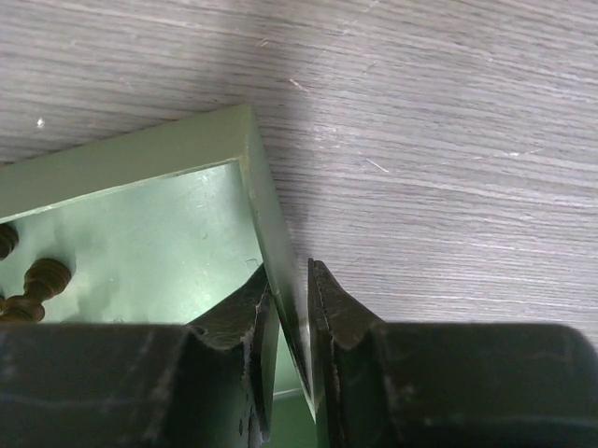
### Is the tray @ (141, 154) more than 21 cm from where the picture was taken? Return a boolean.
false

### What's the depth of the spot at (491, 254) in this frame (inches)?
7.3

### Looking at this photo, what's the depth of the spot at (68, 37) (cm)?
11.9

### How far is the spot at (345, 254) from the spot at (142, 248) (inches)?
3.6

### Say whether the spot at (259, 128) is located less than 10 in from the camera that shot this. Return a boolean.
true

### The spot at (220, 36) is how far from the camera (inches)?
4.8

